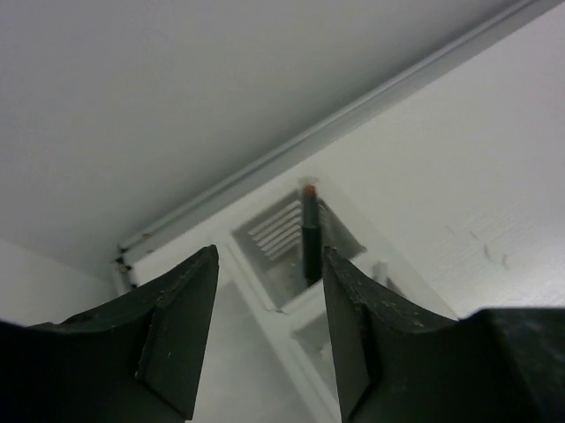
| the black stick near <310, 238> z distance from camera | 273 millimeters. |
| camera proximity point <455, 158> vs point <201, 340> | Point <201, 340>. |
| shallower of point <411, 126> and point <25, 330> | Point <25, 330>. |
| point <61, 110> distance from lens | 337 millimeters. |
